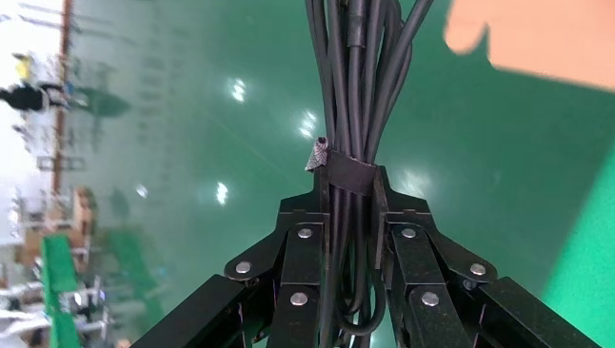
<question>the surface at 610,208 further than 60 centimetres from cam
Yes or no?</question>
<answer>No</answer>
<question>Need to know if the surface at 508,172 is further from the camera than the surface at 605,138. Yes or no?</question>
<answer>Yes</answer>
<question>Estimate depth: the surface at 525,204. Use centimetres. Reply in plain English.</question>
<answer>Estimated at 45.9 centimetres.</answer>
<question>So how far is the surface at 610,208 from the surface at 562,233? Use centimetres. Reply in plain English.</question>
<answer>roughly 5.4 centimetres</answer>
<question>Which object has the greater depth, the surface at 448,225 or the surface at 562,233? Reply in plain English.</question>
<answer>The surface at 448,225 is the more distant one.</answer>
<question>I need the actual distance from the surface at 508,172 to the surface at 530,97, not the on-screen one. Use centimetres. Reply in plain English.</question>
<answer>Around 8.8 centimetres, point to point.</answer>
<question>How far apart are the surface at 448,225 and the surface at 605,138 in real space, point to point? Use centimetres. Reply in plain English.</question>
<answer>Estimated: 20.5 centimetres.</answer>
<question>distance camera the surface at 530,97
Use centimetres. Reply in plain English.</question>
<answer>It's about 44.6 centimetres away.</answer>
